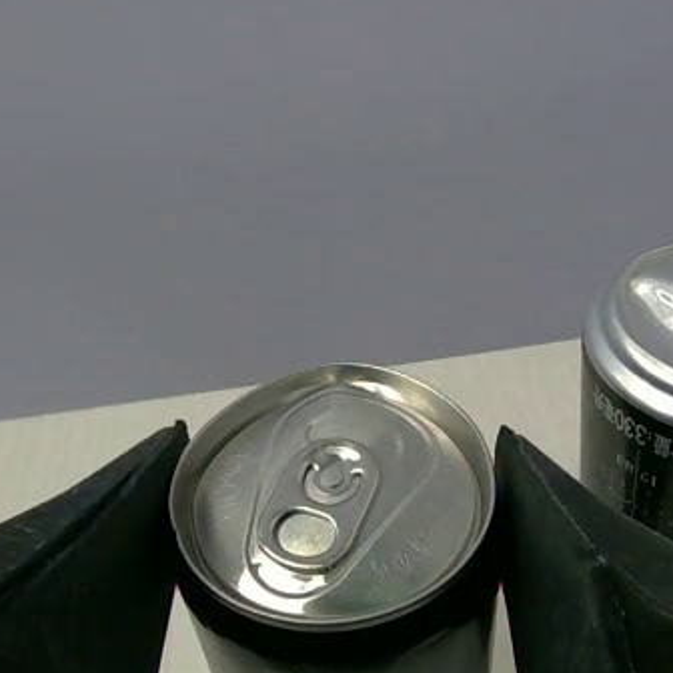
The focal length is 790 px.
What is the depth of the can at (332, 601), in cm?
12.7
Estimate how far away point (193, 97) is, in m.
0.415
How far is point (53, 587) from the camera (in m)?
0.091
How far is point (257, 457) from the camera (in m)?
0.133
